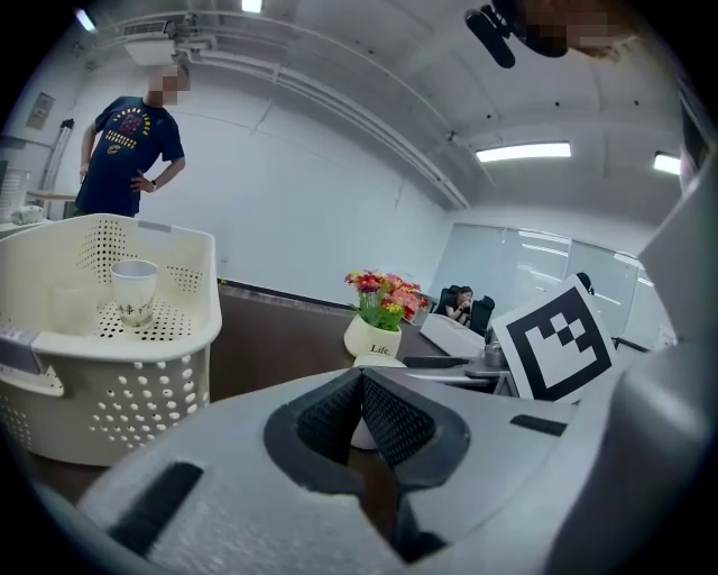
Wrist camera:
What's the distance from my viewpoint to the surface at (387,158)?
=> 7.9 feet
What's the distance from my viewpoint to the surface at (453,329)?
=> 1.8 feet
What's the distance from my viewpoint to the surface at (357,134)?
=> 6.8 feet
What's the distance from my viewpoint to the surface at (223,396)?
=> 0.5 feet
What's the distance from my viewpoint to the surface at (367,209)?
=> 8.3 feet
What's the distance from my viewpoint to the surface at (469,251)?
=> 9.0 feet
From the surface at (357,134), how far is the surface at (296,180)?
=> 4.0 feet
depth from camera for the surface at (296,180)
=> 6.5 feet
